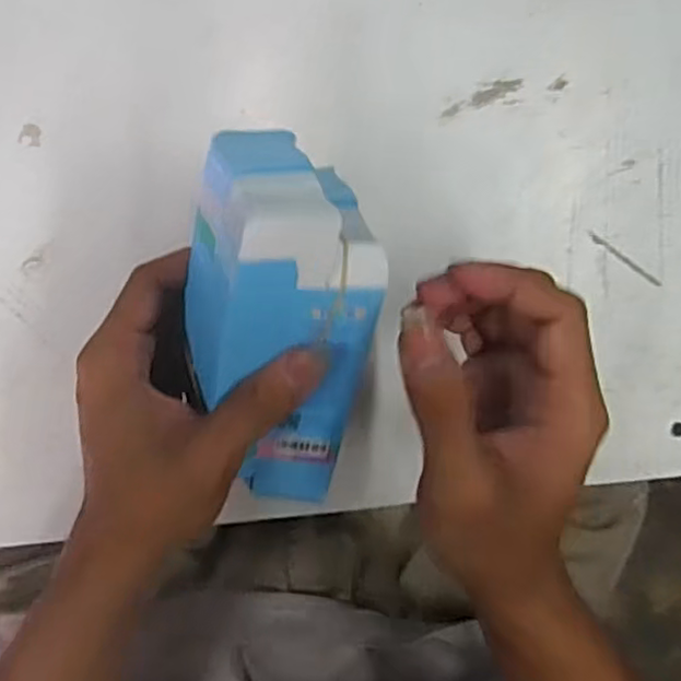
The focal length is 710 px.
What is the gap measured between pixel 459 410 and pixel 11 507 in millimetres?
272

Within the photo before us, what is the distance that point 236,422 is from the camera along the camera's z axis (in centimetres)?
28.1

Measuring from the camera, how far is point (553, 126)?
0.417m

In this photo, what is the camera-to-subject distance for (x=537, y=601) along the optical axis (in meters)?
0.306

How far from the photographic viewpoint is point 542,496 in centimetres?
28.8

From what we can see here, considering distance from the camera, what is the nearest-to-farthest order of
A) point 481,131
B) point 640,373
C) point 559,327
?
point 559,327, point 481,131, point 640,373

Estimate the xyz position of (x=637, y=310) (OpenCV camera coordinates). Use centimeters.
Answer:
(17.0, -2.2, 44.1)

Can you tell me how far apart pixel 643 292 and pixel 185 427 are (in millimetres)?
290

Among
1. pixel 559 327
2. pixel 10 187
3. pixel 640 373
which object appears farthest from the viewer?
pixel 640 373

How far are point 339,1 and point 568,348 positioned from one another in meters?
0.235

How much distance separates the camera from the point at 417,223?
415mm

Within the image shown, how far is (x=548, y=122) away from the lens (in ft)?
1.364

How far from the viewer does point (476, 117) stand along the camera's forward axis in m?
0.407

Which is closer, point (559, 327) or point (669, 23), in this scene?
point (559, 327)

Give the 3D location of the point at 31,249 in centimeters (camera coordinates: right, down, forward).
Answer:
(-17.6, -5.2, 37.9)

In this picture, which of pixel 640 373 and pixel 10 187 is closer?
pixel 10 187

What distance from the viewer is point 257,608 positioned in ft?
1.487

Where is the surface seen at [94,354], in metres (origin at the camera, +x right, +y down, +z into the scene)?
(-0.106, 0.005, 0.296)

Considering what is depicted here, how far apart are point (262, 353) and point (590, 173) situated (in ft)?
0.825

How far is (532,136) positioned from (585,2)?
8.4 cm

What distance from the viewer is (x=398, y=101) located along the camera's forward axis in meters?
0.396

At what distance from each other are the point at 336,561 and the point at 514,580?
0.642ft

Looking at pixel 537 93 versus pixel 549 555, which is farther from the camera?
pixel 537 93
